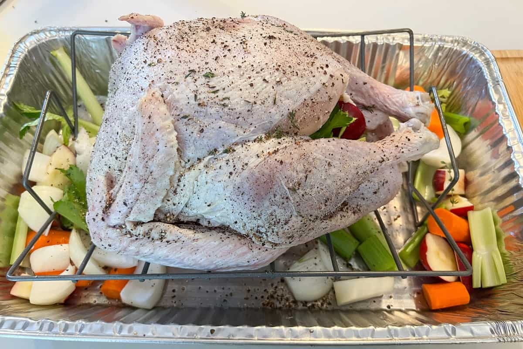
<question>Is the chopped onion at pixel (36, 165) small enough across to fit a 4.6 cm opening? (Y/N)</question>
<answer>Y</answer>
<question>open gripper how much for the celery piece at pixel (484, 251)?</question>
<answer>2.8 cm</answer>
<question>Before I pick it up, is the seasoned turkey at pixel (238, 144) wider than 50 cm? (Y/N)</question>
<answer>N</answer>
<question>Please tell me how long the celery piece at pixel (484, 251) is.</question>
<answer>8.6 cm</answer>
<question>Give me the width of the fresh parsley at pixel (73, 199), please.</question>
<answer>3.7 cm</answer>
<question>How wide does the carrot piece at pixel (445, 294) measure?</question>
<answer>2.7 cm</answer>
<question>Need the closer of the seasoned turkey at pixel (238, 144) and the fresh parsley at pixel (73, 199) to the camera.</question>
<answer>the seasoned turkey</answer>
